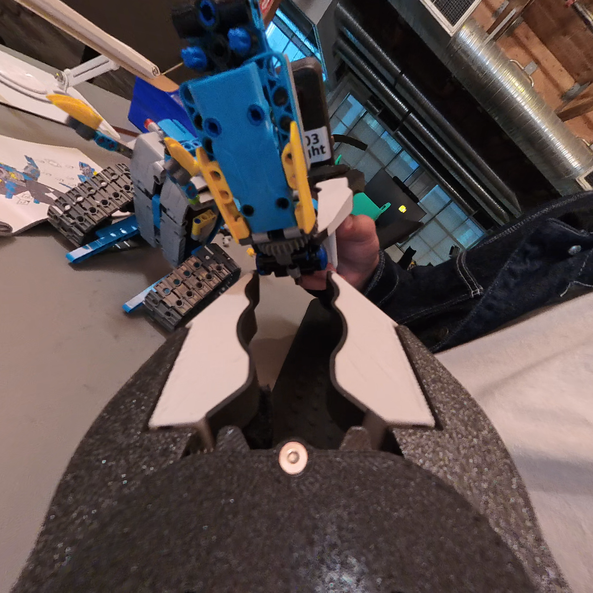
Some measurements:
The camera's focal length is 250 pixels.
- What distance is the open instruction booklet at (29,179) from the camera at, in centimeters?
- 24.5 cm.
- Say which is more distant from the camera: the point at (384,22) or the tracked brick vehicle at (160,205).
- The point at (384,22).
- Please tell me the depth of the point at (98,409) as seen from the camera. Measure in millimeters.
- 171 mm.
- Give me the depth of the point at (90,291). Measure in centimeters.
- 22.5 cm.
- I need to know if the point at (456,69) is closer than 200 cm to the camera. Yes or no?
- No.
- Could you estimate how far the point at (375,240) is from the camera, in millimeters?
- 273 mm.
